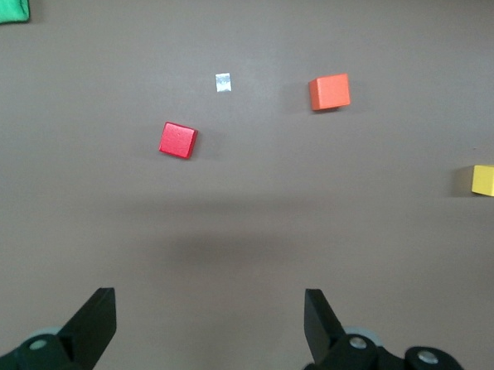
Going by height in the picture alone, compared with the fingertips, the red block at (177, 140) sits higher.
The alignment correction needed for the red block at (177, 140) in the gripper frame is 76 mm to the left and 87 mm up.
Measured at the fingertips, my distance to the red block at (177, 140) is 379 mm.
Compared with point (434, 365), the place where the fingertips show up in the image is higher.
